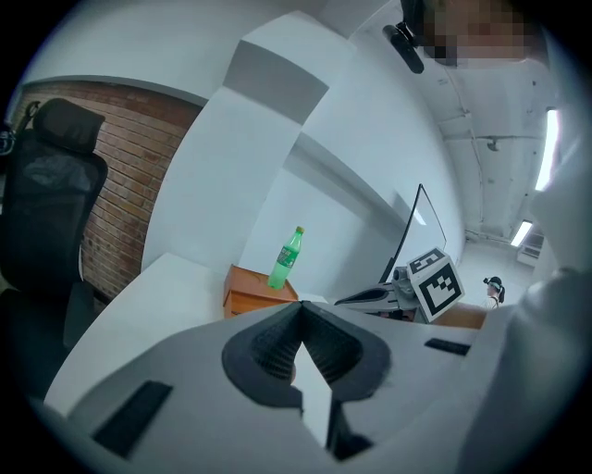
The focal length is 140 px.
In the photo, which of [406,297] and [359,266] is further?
[359,266]

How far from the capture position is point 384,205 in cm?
90.7

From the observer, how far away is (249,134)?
1.536ft

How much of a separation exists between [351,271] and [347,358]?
3.687ft

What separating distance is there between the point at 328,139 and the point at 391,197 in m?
0.610

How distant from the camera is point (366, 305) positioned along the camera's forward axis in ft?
0.602

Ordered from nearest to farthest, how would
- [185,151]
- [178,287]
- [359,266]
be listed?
[178,287]
[185,151]
[359,266]

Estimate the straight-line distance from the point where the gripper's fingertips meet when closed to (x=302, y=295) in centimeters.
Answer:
64.0

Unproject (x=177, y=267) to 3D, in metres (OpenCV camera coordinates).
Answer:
(-0.426, 0.116, 0.398)

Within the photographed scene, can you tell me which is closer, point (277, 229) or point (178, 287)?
point (178, 287)

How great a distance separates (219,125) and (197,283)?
1.934ft

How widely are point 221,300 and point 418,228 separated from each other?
1.264 metres

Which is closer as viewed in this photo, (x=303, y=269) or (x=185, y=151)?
(x=185, y=151)

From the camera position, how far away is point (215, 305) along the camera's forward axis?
1.151ft

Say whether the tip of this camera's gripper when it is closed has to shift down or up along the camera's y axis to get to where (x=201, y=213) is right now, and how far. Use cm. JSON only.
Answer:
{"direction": "up", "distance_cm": 13.4}

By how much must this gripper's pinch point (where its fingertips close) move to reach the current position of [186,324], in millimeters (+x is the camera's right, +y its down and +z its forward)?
(-262, 153, 126)

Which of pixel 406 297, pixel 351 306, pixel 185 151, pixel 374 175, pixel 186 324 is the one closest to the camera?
pixel 406 297

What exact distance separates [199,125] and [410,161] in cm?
143.8

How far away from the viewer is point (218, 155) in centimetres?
44.9

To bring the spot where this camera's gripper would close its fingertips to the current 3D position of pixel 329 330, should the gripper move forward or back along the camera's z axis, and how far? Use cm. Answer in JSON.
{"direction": "back", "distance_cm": 4.0}

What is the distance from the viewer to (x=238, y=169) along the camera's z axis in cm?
48.6

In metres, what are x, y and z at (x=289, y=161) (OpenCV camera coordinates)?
(-0.042, -0.403, 0.719)

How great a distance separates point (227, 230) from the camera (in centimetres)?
51.7

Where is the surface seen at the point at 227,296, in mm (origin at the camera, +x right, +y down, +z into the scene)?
(-205, 182, 362)

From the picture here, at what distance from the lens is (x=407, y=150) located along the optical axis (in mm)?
876

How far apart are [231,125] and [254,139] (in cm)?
11.1

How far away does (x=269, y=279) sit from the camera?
1.595 feet
